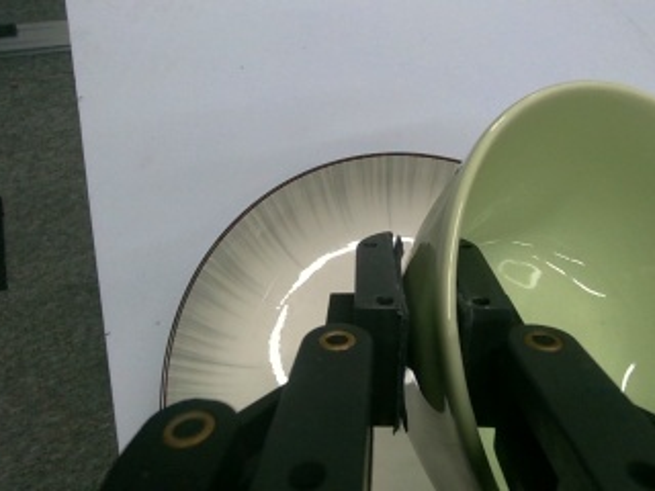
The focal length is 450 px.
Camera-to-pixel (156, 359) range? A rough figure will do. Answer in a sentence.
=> I'd say 18 centimetres.
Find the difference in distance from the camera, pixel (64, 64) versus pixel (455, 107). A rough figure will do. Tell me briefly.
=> Around 89 centimetres deeper.
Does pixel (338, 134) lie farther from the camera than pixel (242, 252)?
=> yes
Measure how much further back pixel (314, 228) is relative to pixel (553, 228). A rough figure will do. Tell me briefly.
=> About 6 centimetres.
